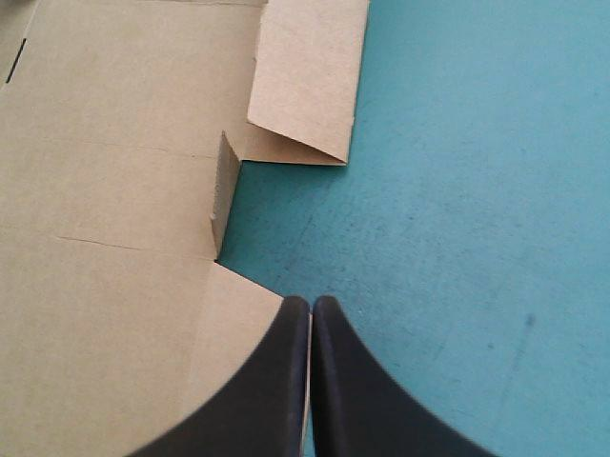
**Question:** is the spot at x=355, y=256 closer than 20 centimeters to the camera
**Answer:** no

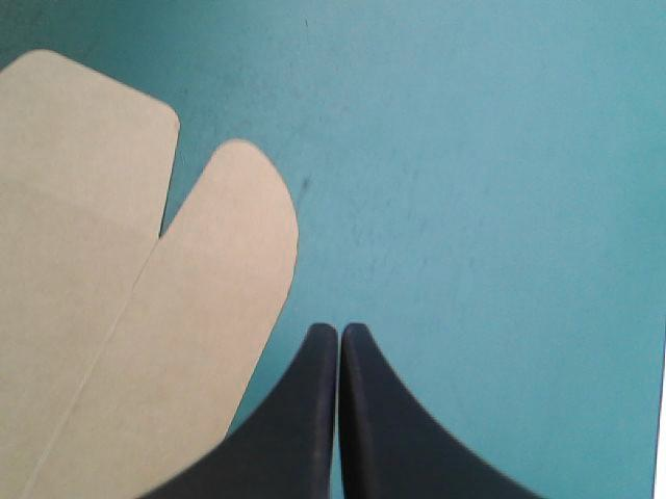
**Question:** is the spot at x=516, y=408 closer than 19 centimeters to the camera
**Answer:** no

